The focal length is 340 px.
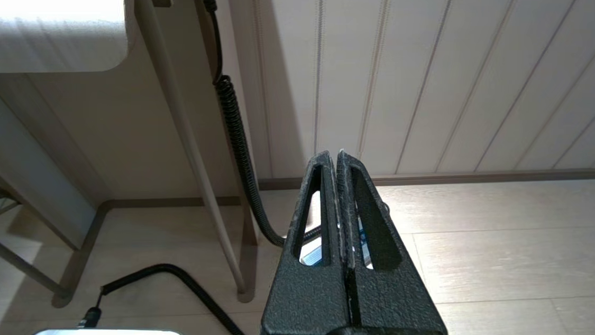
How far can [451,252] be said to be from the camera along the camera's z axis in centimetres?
102.1

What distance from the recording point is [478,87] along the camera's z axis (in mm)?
862

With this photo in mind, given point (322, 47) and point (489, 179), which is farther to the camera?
point (489, 179)

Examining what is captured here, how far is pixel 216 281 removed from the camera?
3.171ft

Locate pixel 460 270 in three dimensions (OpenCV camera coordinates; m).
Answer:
(0.484, 0.304, 0.987)

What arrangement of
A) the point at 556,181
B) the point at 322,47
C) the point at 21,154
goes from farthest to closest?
1. the point at 556,181
2. the point at 21,154
3. the point at 322,47

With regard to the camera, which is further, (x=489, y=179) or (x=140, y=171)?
(x=489, y=179)

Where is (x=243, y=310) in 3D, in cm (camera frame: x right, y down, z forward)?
(-14.4, 38.1, 90.4)

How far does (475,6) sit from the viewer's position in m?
0.69

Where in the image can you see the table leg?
(192,157)

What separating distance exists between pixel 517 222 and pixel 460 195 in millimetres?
192

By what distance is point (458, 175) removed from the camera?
119.4 cm

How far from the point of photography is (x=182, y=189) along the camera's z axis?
3.746ft

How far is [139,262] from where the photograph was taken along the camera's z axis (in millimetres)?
1016

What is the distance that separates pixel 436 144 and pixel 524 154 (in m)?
0.33

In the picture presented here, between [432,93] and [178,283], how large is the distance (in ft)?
2.86

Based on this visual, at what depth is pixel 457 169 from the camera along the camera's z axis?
1.17m

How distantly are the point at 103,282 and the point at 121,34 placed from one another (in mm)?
915
